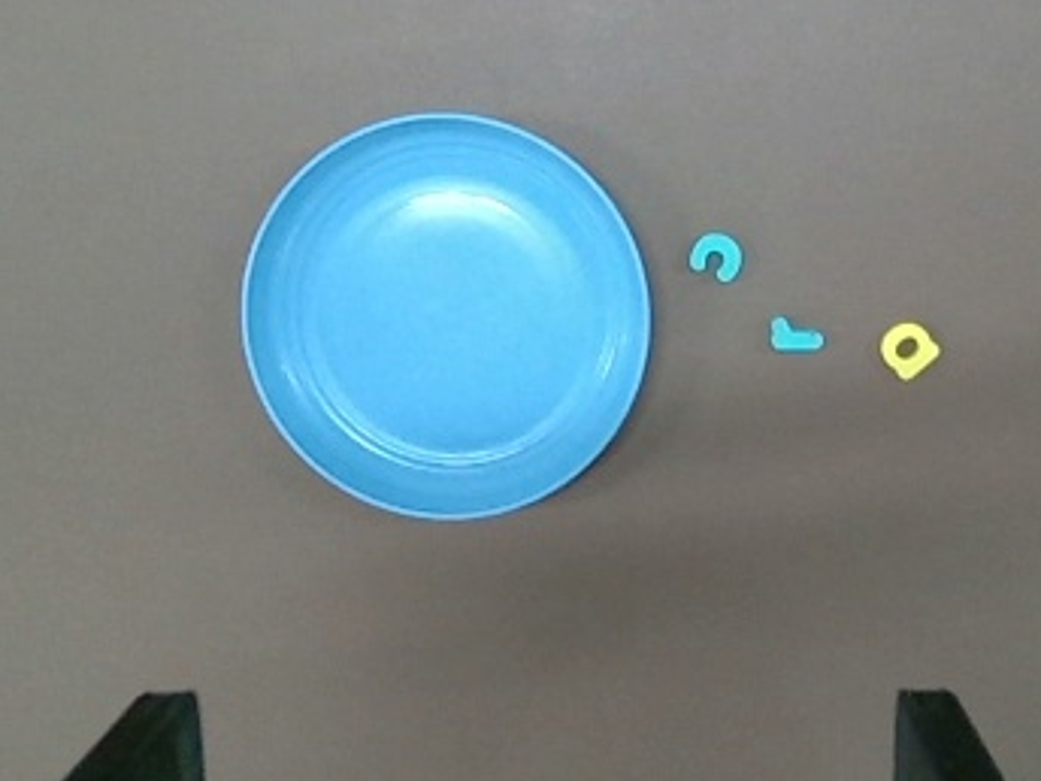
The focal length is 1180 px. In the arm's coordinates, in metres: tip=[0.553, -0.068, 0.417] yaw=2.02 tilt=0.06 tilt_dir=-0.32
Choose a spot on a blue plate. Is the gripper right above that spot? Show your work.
Blue plate: at (446, 298)
Going straight down, the gripper lands at: (640, 295)
Gap right in the image: about -0.097 m
Gap up in the image: about -0.003 m
Image right, in the arm's axes = (cos(yaw), sin(yaw)) = (cos(2.02), sin(2.02)) = (-0.434, 0.901)
Image up, in the arm's axes = (-sin(yaw), cos(yaw)) = (-0.901, -0.434)
Move = gap right * image right + gap up * image up = -0.097 * (-0.434, 0.901) + (-0.003) * (-0.901, -0.434) = (0.045, -0.086) m
New position = tip + move = (0.553, -0.068) + (0.045, -0.086) = (0.598, -0.154) m
Distance to move = sqrt(0.045^2 + (-0.086)^2) = 0.097 m
Lined up (within 0.02 m)? 0.097 >= 0.02, so no
